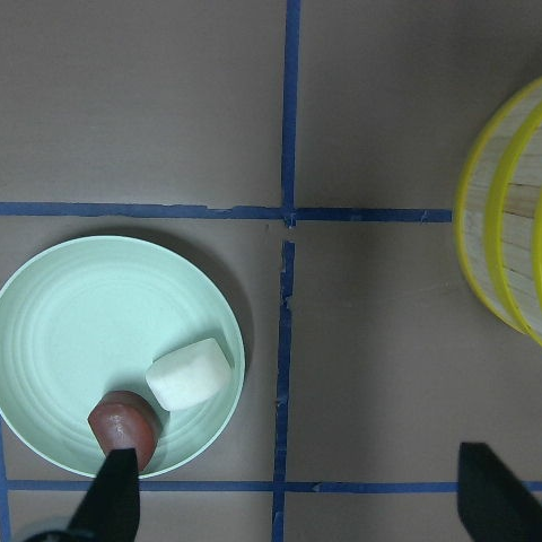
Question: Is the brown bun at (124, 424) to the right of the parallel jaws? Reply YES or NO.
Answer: NO

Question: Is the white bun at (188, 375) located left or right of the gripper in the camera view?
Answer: left

